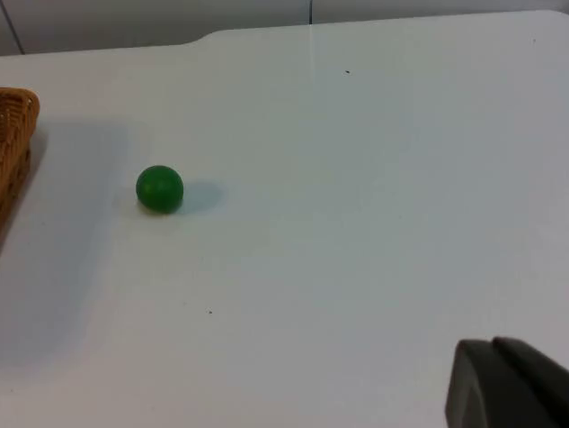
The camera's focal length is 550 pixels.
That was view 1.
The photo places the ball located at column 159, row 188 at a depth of 49.5 cm.
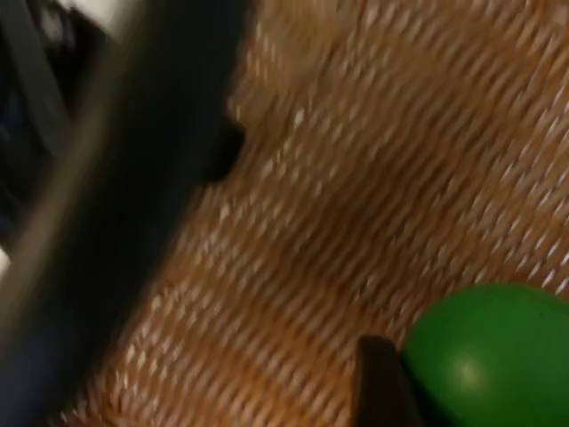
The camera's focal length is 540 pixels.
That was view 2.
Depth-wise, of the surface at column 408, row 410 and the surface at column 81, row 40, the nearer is the surface at column 408, row 410.
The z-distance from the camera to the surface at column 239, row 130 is 21.9 cm.
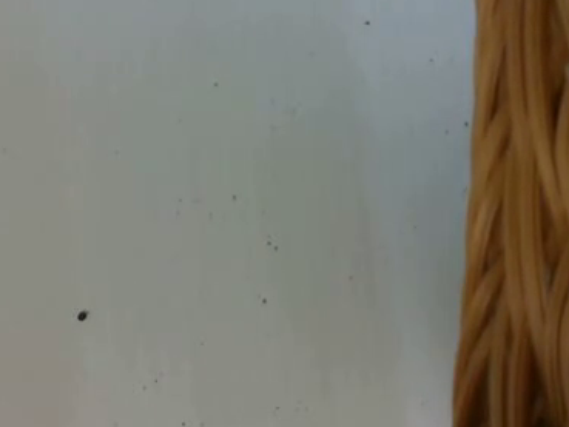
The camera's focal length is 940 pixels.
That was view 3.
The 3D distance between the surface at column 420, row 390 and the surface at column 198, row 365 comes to 6.6 cm.
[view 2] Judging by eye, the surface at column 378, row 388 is 9.4 cm from the camera.
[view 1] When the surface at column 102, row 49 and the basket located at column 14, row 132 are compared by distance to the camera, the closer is the basket located at column 14, row 132.
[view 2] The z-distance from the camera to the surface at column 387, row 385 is 9.5 cm.
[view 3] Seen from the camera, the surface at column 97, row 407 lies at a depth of 22.1 cm.
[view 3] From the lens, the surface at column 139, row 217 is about 22.9 cm away.
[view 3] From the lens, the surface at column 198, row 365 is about 23.2 cm away.
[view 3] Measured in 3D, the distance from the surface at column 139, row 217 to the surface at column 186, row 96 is 3.3 cm.
